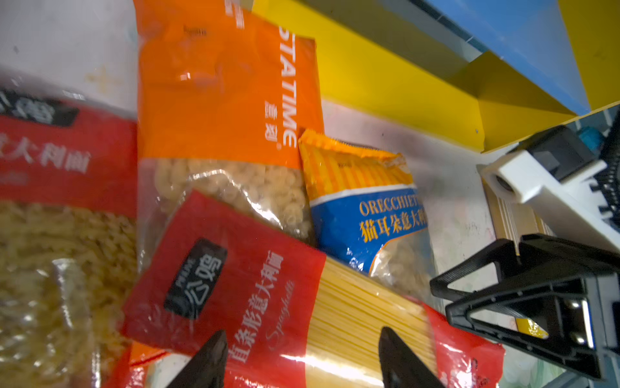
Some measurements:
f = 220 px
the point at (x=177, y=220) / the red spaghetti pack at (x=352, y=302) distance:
12.5 centimeters
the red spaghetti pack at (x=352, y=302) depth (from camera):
15.2 centimeters
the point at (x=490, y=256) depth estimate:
18.3 centimeters
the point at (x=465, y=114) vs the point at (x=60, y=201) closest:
the point at (x=60, y=201)
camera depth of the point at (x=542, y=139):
14.1 centimeters
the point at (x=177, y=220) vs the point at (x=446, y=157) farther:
the point at (x=446, y=157)
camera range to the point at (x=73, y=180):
12.7 centimeters
